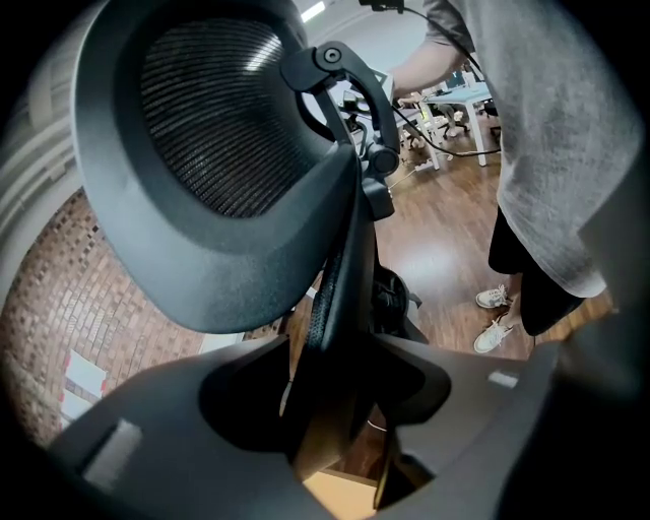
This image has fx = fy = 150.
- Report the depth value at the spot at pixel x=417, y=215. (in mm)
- 1297 millimetres
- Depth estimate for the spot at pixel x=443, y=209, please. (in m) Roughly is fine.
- 1.13 metres
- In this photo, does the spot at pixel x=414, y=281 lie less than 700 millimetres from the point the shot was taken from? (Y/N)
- N
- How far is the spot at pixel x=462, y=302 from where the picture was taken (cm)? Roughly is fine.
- 71 centimetres
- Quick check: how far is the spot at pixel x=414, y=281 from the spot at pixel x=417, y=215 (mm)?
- 692 millimetres
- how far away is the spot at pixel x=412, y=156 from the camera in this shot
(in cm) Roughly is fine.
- 196 centimetres
